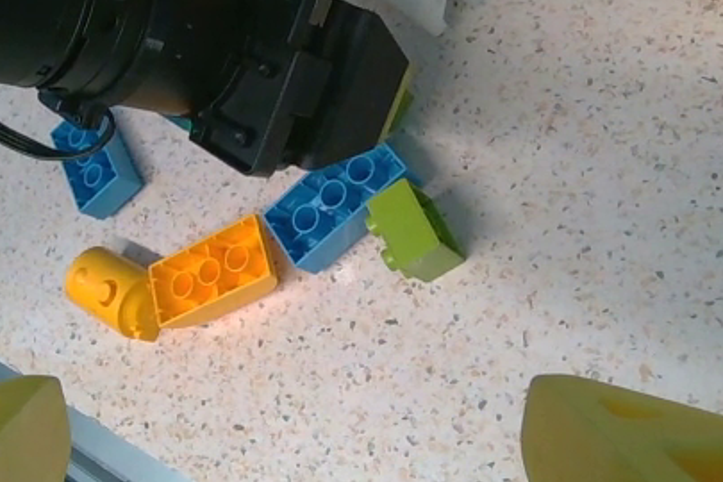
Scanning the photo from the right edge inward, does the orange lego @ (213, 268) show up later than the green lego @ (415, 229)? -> Yes.
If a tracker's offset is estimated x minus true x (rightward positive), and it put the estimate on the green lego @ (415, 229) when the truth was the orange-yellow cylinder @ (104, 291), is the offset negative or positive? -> Positive.
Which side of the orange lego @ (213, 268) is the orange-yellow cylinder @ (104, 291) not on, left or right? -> Right.
